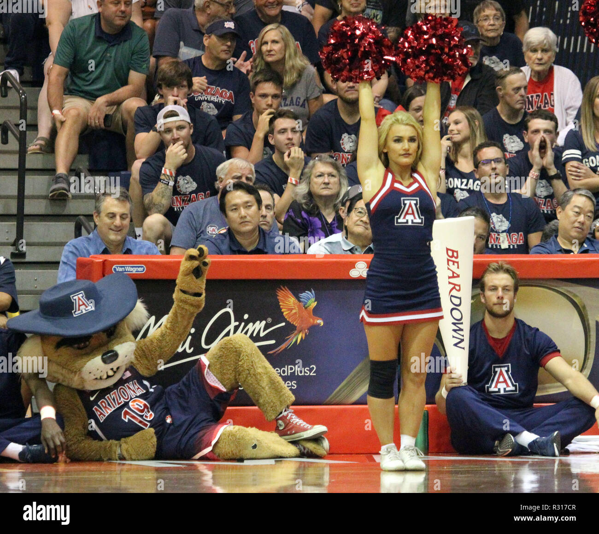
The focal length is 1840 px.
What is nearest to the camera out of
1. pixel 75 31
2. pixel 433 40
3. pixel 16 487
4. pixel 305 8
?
pixel 16 487

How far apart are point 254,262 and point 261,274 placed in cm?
9

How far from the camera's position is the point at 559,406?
11.0 meters

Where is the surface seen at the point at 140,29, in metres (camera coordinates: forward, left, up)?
(17.41, 1.51, 2.25)

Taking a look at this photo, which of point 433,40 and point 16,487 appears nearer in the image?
point 16,487

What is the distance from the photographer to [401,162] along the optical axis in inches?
392

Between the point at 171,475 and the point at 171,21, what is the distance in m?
9.78

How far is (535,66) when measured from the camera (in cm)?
1769

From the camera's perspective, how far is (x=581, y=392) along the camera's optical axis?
10891mm

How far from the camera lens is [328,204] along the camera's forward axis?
14.5 metres

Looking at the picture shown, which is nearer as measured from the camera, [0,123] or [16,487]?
[16,487]

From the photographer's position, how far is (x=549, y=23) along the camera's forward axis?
22.0 m

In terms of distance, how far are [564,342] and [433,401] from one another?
36.0 inches

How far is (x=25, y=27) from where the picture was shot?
18656mm

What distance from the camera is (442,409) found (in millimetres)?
11422

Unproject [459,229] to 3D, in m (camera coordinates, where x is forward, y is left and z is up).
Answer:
(10.90, -0.95, 0.22)

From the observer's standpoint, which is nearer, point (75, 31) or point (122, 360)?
point (122, 360)

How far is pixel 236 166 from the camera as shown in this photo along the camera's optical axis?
1422cm

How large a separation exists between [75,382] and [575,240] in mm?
4461

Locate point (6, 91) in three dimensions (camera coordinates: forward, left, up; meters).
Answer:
(16.34, 2.61, 1.56)

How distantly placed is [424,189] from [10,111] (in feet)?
29.2

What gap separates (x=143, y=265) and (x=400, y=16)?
9.47 m

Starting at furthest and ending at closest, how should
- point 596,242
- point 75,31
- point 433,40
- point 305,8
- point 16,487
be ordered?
1. point 305,8
2. point 75,31
3. point 596,242
4. point 433,40
5. point 16,487
